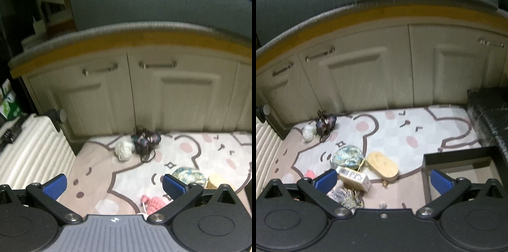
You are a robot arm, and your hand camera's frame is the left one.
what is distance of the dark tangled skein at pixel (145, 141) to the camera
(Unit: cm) about 44.3 centimeters
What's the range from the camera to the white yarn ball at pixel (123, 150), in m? about 0.431 meters
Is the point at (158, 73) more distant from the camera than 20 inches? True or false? false
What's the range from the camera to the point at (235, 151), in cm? about 40.8 centimeters
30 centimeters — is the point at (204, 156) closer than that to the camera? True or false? false
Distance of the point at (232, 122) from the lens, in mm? about 465 millimeters
